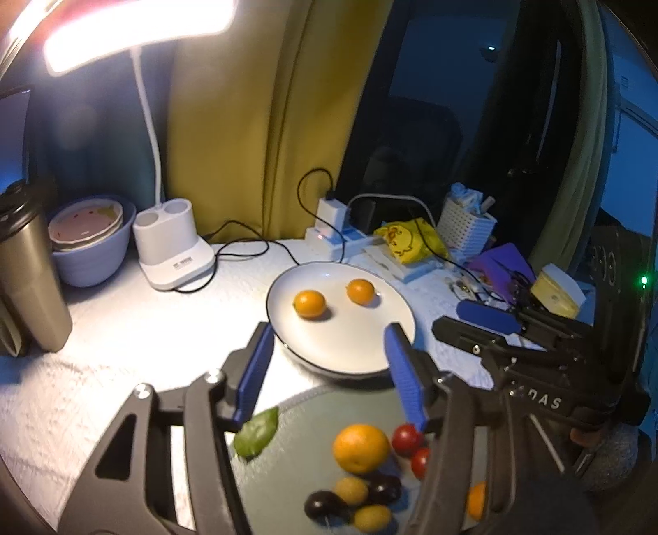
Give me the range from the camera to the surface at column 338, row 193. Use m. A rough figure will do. around 0.47 m
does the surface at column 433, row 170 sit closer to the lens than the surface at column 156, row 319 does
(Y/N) N
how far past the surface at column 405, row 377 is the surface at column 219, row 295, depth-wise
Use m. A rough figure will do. around 0.21 m
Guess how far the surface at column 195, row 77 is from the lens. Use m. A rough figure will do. around 0.20 m
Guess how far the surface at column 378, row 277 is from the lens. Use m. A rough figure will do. around 0.35 m
